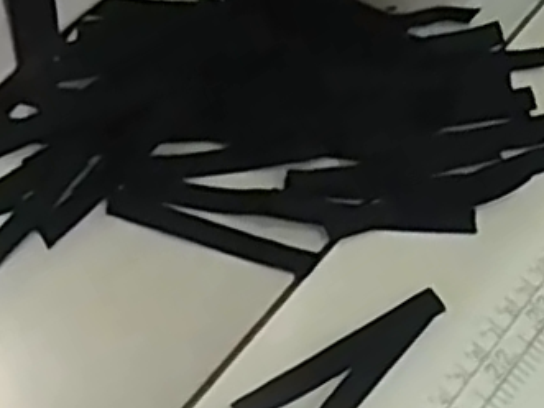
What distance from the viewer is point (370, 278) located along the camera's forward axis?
13.56 inches

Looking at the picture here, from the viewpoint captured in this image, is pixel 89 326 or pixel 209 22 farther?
pixel 209 22

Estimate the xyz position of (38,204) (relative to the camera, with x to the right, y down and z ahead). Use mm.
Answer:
(-85, 0, 356)

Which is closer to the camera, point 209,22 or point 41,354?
point 41,354

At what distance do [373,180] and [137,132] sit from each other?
9.1 cm

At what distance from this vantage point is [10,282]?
348 millimetres

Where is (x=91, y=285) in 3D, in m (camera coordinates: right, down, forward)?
(-0.064, 0.029, 0.348)

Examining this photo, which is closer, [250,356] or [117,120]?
[250,356]

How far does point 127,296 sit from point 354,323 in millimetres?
81

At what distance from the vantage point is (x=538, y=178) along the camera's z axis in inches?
14.17

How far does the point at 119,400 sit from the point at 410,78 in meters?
0.163

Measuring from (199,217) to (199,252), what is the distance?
0.013 metres

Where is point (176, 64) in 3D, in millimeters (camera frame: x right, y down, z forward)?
(-37, -54, 378)

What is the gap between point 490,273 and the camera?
34.5 cm

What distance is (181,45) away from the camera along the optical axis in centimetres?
38.3

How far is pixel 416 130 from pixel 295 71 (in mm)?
52

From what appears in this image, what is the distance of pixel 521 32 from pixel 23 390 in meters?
0.234

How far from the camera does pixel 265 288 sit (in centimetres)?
34.7

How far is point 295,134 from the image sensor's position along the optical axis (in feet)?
1.208

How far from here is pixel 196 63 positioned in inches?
14.93

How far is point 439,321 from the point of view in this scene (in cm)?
33.8
